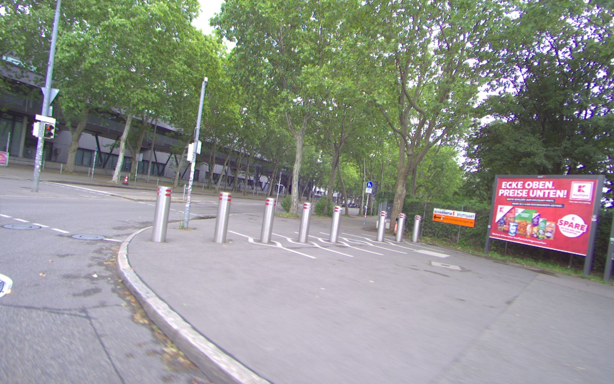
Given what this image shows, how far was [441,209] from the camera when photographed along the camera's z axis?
58.9 ft

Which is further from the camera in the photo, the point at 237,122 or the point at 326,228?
the point at 237,122

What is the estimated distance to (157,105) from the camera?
27789 mm

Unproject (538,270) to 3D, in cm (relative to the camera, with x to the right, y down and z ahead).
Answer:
(821, 240, 1124)

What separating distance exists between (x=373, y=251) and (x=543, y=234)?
7.07m

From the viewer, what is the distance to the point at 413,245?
46.1 feet

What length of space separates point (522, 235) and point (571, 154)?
40.6ft

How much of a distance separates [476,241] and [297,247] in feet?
36.5

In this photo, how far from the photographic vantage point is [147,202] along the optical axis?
1782 centimetres

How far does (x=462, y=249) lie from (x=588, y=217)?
5223mm

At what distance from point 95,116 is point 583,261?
4474 cm

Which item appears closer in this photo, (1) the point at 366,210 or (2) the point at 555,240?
(2) the point at 555,240

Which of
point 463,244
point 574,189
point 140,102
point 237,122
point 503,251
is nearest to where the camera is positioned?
point 574,189

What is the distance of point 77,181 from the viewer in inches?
984

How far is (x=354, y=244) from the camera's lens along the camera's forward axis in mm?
11548

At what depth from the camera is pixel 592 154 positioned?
19.5 m

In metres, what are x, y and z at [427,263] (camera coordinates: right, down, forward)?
(3.64, 1.83, 9.61)

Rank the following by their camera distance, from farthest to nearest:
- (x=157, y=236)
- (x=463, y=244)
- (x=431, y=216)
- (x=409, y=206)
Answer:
(x=409, y=206) → (x=431, y=216) → (x=463, y=244) → (x=157, y=236)

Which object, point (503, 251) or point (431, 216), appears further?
point (431, 216)

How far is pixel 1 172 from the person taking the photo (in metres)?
23.2

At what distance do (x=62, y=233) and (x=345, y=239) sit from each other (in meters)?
9.04

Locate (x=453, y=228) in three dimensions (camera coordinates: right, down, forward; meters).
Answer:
(7.94, 1.49, 17.26)

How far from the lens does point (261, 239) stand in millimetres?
9993
